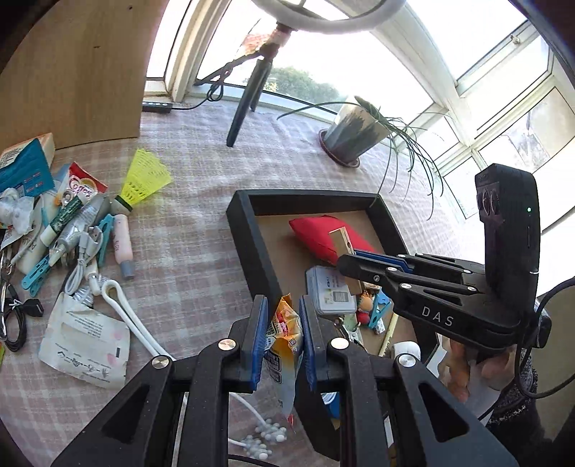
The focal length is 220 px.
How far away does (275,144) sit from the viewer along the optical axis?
1.326 ft

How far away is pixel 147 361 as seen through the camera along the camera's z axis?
165 millimetres

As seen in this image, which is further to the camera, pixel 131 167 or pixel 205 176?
pixel 205 176

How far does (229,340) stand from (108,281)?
17.3cm

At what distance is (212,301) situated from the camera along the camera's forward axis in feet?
0.747

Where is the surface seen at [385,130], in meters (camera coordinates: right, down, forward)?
(0.217, -0.242, 0.392)

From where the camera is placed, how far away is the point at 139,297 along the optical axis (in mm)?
188

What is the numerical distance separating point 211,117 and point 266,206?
0.227m

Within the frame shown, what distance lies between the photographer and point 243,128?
0.380 meters

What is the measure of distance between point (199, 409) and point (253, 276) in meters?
0.199

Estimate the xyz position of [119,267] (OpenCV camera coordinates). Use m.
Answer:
(-0.174, 0.026, 0.186)

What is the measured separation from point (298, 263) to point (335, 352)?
0.760ft

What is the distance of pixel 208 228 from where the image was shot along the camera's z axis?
0.847ft

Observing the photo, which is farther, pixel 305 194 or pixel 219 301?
pixel 305 194

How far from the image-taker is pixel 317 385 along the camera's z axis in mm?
64

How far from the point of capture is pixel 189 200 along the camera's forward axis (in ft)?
0.864

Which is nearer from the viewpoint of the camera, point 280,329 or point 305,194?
point 280,329
